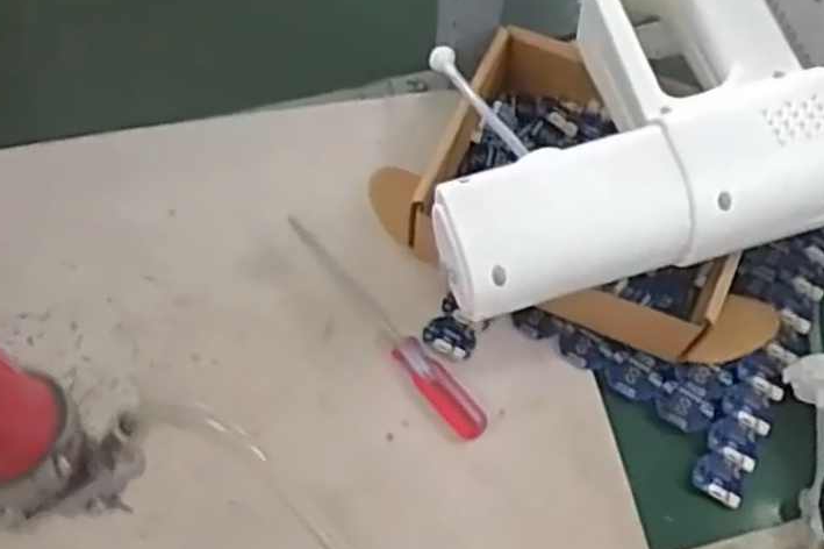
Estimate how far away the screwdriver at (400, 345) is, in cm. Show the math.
Opposite edges: (289, 218), (482, 435)
Actual size across the line of sight ≈ 15.9 cm
Size in pixels = sqrt((482 - 289)^2 + (435 - 218)^2) = 290 px
Focal length ≈ 850 px
Distance from the camera = focal length * actual size / size in pixels = 850 * 15.9 / 290 = 46.6 cm
